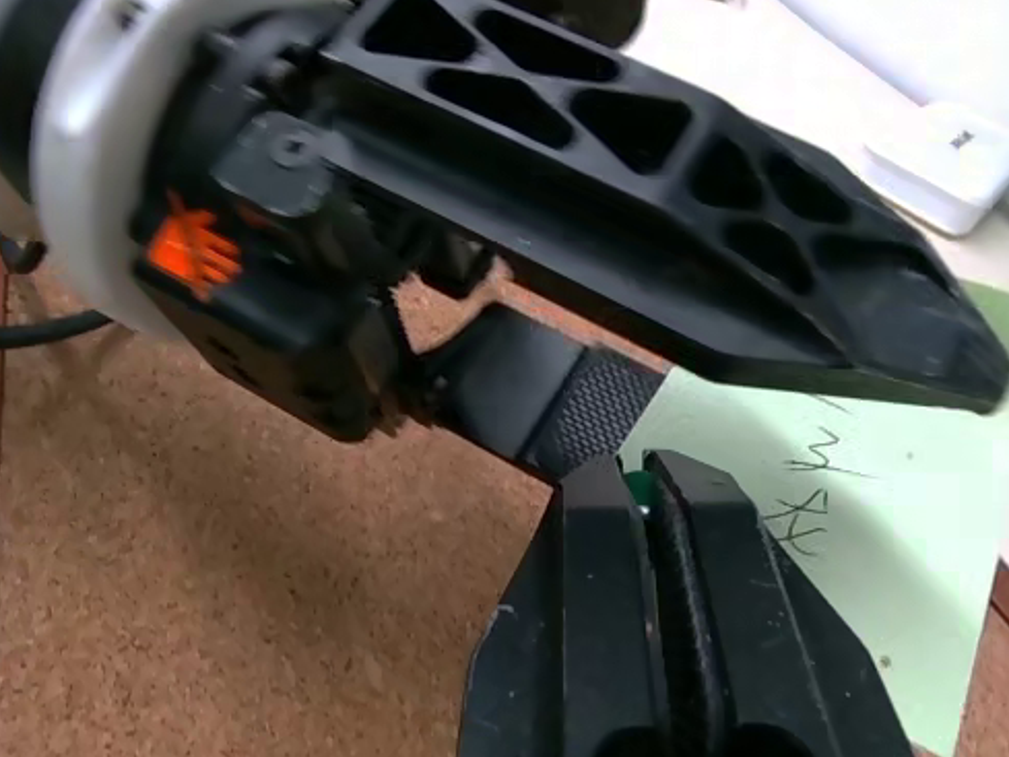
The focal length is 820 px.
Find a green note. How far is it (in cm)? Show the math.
Location: (886, 498)
Edges: (640, 422), (1003, 533)
Apparent size = √((1003 - 640)² + (533 - 422)²) = 380 px
Physical size ≈ 5.6 cm
Depth = focal length · physical size / apparent size = 820 · 5.6 / 380 = 12.1 cm
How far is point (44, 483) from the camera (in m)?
0.183
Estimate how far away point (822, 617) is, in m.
0.068
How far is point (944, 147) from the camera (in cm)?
54.0
